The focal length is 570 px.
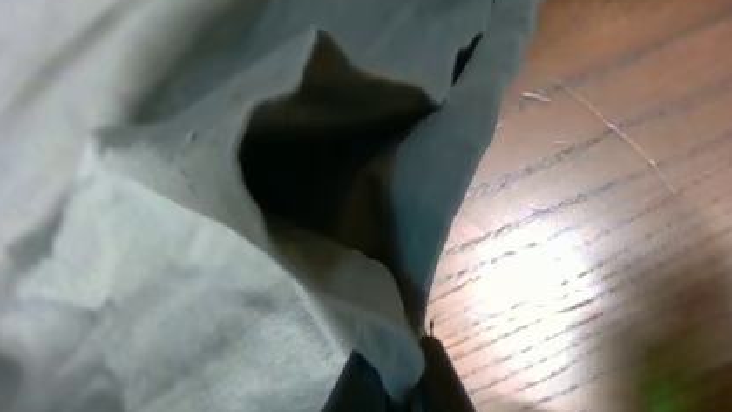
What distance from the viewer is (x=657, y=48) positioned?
168 millimetres

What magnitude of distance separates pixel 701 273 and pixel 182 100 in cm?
21.2

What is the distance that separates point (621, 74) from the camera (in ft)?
0.570

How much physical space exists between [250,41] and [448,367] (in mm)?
178

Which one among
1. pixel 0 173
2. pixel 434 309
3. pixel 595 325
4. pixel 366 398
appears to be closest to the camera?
pixel 366 398

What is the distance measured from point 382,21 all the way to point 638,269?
125 millimetres

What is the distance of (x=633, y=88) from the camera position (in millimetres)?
174

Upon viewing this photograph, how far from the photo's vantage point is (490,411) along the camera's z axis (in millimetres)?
233

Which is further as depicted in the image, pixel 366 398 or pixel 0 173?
pixel 0 173

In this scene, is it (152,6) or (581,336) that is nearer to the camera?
(581,336)

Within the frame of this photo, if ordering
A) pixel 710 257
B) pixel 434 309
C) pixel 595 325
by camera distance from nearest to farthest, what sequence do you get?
pixel 710 257
pixel 595 325
pixel 434 309

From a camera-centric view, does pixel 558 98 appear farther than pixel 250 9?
No

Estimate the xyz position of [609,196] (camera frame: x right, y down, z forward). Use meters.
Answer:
(0.083, -0.003, 0.188)

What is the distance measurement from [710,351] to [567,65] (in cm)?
11.2

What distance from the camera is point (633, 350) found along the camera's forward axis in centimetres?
20.3

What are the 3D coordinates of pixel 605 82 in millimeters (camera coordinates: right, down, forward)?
(78, -40, 177)

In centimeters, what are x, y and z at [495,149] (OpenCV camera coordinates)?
(4.6, -2.0, 19.7)

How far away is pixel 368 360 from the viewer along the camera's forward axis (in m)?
0.083

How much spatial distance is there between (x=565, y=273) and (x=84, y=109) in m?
0.219

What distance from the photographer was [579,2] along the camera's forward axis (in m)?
0.172

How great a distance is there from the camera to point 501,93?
18.9cm

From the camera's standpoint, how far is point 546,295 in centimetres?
20.8

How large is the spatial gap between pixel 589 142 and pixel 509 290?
0.064 m
